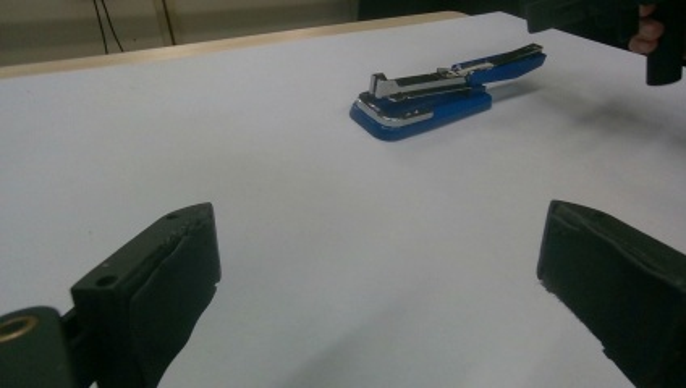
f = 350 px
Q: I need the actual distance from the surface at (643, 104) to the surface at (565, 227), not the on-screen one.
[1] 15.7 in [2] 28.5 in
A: 1
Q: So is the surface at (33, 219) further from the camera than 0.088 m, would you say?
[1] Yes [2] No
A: 1
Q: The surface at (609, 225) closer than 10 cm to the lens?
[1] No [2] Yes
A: 2
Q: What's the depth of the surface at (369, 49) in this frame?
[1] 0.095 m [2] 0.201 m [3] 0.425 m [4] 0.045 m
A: 3
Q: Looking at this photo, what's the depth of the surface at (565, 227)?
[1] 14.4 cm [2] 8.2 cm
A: 2
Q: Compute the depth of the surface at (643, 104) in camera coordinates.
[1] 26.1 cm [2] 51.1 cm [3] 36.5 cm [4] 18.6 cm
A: 3
